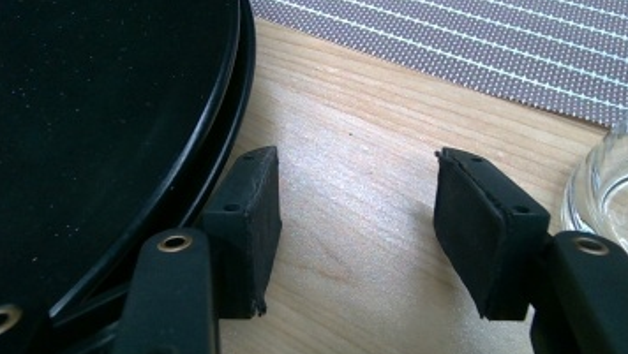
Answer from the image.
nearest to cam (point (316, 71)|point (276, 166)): point (276, 166)
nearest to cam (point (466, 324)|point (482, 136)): point (466, 324)
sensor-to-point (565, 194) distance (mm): 111
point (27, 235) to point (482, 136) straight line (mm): 129
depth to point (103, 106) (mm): 112
